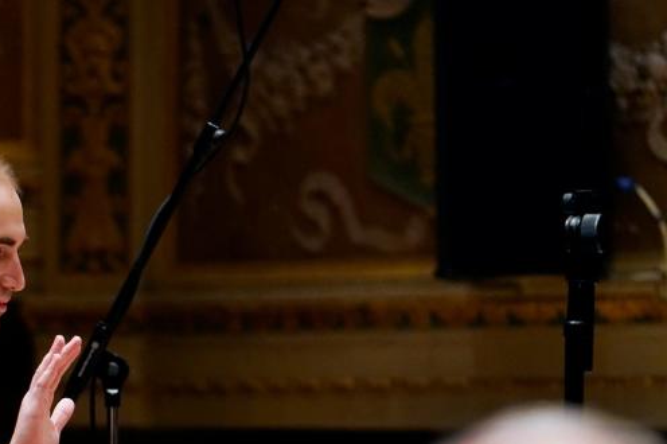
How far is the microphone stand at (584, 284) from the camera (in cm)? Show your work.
Endpoints: (582, 190), (584, 402)
True span ≈ 26.1 cm
Apparent span = √((584 − 582)² + (402 − 190)²) = 212 px
Focal length ≈ 5220 px
Depth = focal length × true span ÷ apparent span = 5220 × 26.1 ÷ 212 = 642.7 cm
